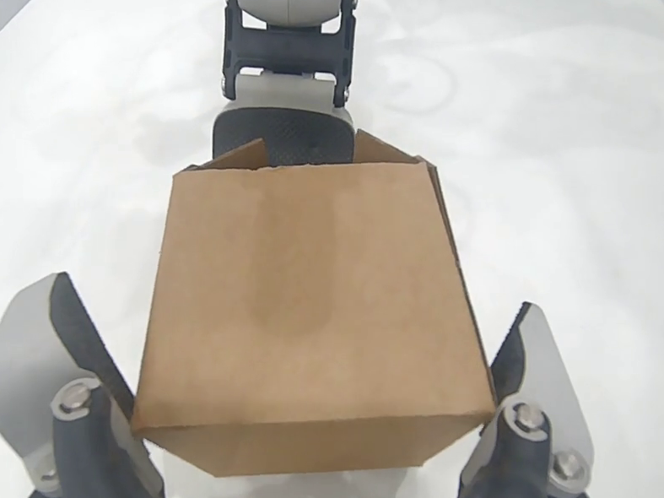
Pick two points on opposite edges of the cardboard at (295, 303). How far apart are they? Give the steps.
True span ≈ 8.1 cm
Endpoints: (151, 311), (466, 295)
Span in the image = √((466 − 151)² + (311 − 295)²) = 315 px
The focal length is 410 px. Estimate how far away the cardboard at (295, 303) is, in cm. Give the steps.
Distance from the camera = focal length × true span ÷ span in the image = 410 × 8.1 ÷ 315 = 10.5 cm
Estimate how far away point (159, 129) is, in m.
0.262
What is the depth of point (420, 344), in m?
0.095
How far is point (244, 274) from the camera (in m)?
0.106
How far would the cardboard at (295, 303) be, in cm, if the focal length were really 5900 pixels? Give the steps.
Distance from the camera = focal length × true span ÷ span in the image = 5900 × 8.1 ÷ 315 = 151.7 cm
